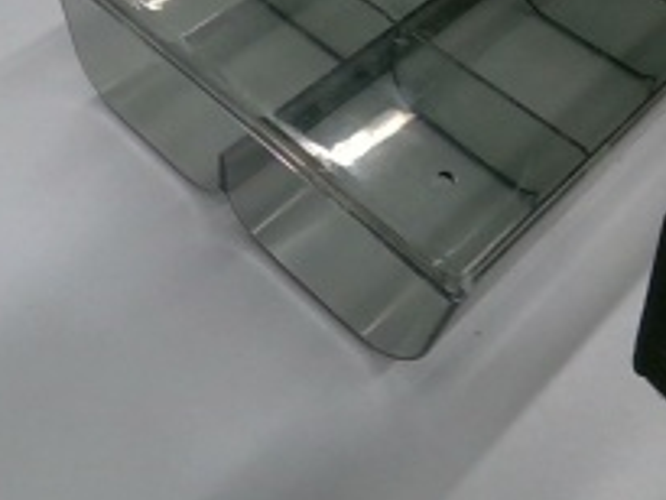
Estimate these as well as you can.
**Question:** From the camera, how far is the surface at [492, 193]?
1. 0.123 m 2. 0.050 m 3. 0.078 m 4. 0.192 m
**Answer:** 4.

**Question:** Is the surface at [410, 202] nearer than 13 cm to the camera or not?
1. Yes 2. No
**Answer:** 2.

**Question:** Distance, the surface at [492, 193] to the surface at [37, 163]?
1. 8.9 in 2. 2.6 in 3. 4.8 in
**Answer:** 3.

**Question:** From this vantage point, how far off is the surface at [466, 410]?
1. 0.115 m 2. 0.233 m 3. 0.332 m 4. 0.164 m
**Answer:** 4.

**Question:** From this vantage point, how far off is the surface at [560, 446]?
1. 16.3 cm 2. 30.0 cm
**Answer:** 1.

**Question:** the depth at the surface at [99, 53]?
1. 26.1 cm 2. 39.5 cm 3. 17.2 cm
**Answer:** 3.

